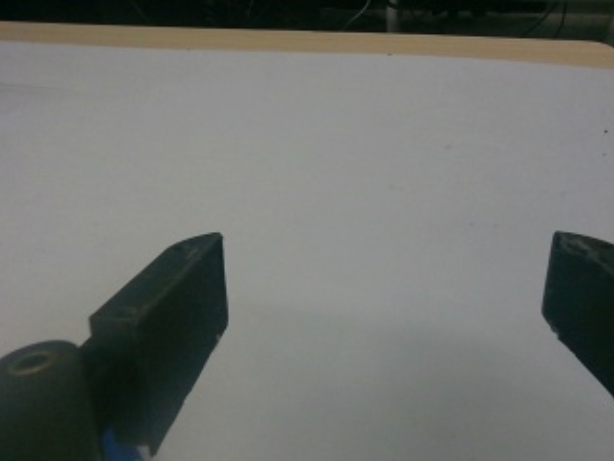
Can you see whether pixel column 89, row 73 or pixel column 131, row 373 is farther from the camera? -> pixel column 89, row 73
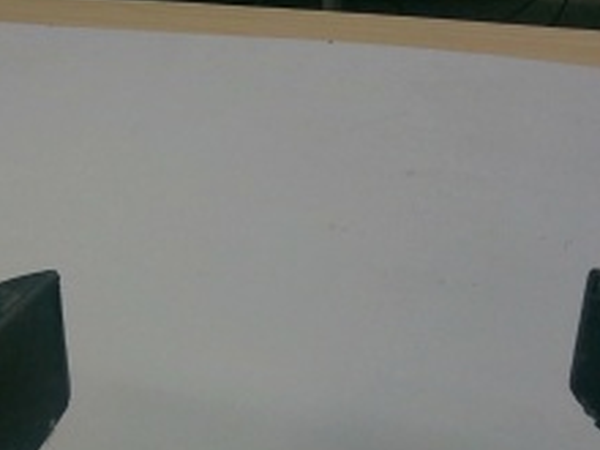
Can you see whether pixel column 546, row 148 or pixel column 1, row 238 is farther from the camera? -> pixel column 546, row 148
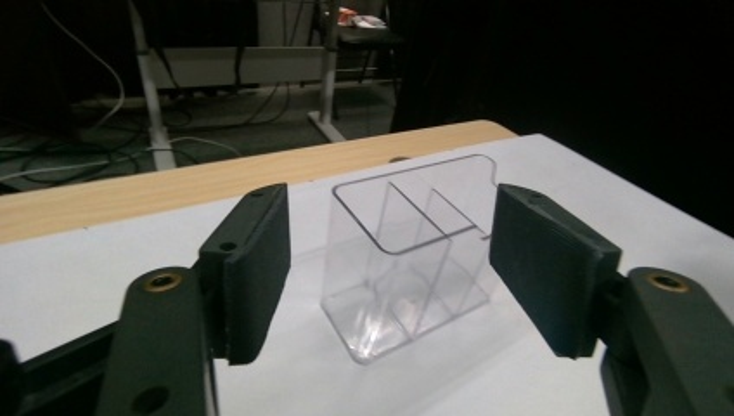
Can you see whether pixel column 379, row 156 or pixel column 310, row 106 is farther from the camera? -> pixel column 310, row 106
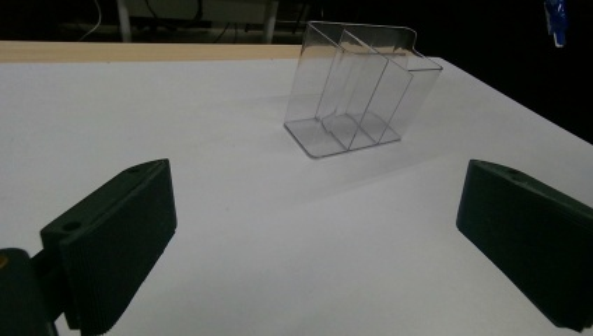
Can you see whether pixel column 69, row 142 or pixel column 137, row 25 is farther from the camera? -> pixel column 137, row 25
